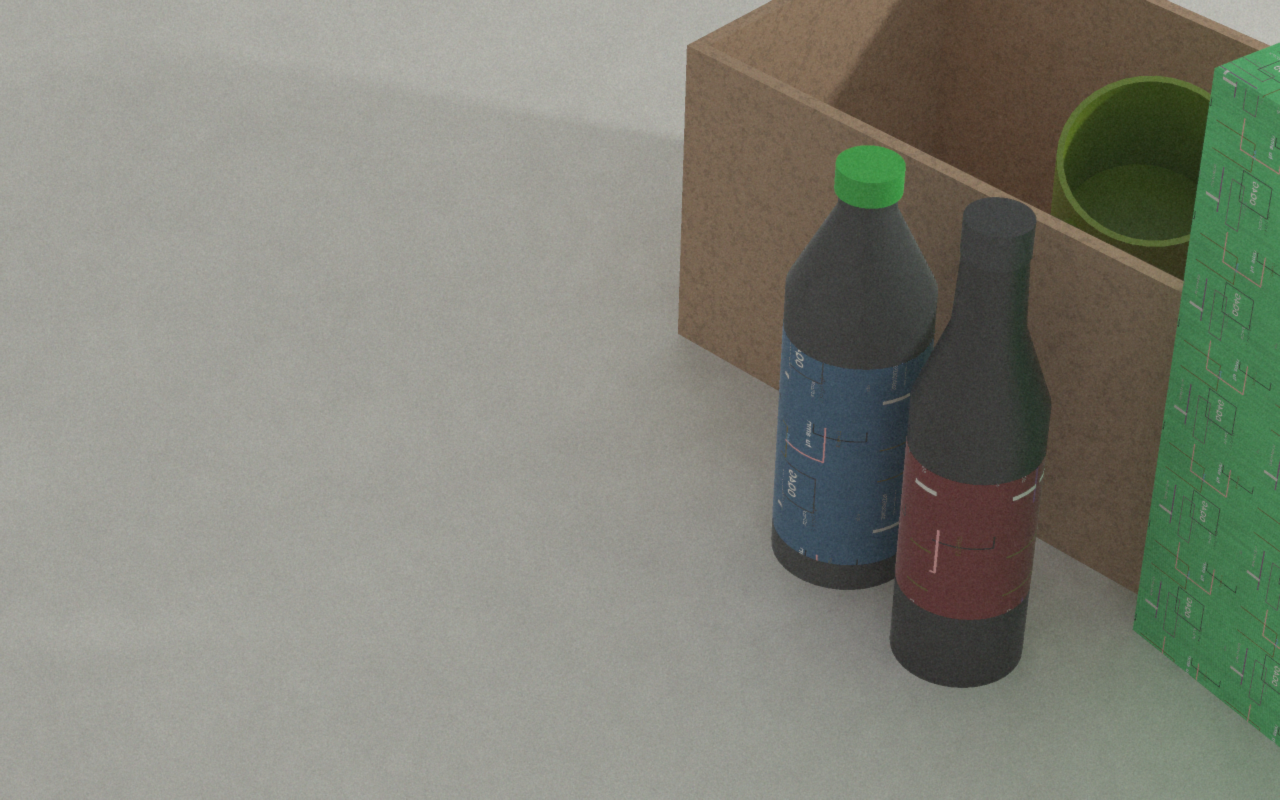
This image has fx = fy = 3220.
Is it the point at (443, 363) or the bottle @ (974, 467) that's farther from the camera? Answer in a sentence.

I'd go with the point at (443, 363).

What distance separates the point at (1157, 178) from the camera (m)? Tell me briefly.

Estimated at 1.56 meters.

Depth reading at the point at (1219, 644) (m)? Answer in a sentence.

It's roughly 1.41 meters from the lens.

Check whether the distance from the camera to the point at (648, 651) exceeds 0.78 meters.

yes

